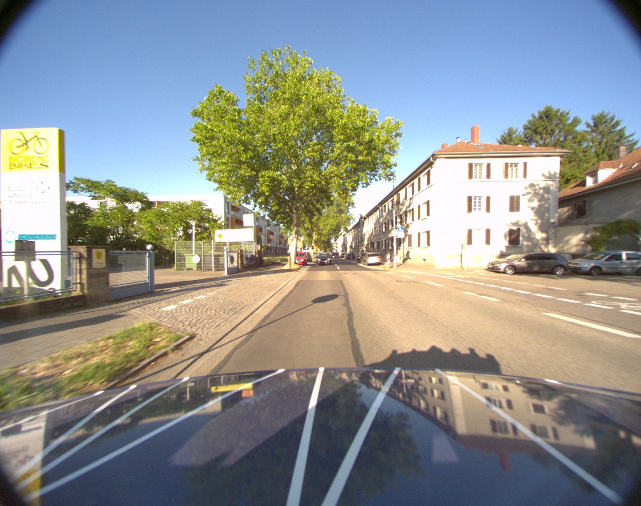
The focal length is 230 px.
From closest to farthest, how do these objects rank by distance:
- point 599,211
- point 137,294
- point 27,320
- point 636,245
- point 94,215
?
1. point 27,320
2. point 137,294
3. point 636,245
4. point 599,211
5. point 94,215

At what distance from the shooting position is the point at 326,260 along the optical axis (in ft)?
88.7

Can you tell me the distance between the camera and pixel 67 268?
18.6 ft

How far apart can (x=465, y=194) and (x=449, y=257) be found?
18.3ft

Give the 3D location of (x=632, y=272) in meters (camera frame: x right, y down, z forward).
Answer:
(18.80, 1.00, 13.62)

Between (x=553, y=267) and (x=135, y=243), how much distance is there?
35931 mm

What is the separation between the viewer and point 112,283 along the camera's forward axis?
6.80 metres

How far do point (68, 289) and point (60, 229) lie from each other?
220 cm

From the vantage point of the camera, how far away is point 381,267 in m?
22.9

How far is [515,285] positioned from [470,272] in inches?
265

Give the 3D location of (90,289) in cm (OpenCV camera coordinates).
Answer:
(-616, 92, 599)

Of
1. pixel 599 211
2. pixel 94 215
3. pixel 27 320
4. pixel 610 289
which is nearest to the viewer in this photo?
pixel 27 320

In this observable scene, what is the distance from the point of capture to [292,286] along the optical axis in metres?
10.7

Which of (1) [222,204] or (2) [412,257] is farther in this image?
(1) [222,204]

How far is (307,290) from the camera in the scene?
9.58 meters

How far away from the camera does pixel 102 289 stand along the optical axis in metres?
6.34

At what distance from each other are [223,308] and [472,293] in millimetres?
8924

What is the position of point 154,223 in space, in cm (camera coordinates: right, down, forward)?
(-1808, -347, 2441)

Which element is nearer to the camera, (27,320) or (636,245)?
(27,320)

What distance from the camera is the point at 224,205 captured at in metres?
44.1

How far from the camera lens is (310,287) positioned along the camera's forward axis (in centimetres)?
1017

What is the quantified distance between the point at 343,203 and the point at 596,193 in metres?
33.0

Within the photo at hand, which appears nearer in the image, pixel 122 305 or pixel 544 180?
pixel 122 305
